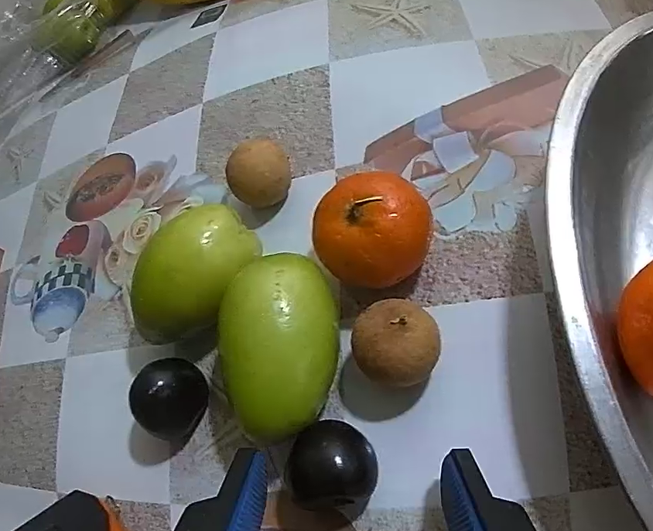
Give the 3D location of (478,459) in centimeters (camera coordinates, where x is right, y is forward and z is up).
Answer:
(4.4, 12.3, -5.5)

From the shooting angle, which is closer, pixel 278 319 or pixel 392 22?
pixel 278 319

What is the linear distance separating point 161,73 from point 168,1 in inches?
3.07

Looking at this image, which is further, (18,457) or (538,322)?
(18,457)

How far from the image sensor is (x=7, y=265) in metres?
0.246

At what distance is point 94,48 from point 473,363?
371 mm

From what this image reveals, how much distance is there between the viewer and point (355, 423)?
141 mm

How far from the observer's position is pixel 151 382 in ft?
0.470

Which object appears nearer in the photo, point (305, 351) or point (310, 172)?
point (305, 351)

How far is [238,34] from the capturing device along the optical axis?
0.808ft

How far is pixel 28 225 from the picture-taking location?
0.830ft

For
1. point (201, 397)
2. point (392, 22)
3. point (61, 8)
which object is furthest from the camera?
point (61, 8)

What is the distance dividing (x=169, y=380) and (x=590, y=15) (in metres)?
0.238

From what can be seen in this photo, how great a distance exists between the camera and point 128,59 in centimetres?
28.6

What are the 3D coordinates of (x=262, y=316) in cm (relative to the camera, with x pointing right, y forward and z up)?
(-1.7, 12.8, -1.4)

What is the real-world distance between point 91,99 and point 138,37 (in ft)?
0.201

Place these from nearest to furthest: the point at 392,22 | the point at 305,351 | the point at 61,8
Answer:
1. the point at 305,351
2. the point at 392,22
3. the point at 61,8

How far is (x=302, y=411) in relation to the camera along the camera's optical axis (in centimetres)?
12.4

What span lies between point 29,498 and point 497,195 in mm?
239

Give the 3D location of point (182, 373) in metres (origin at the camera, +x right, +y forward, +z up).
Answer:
(-0.048, 0.147, -0.034)

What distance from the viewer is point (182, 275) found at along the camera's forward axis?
0.145 metres

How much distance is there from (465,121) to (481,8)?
79 millimetres

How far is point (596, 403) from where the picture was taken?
9.1cm
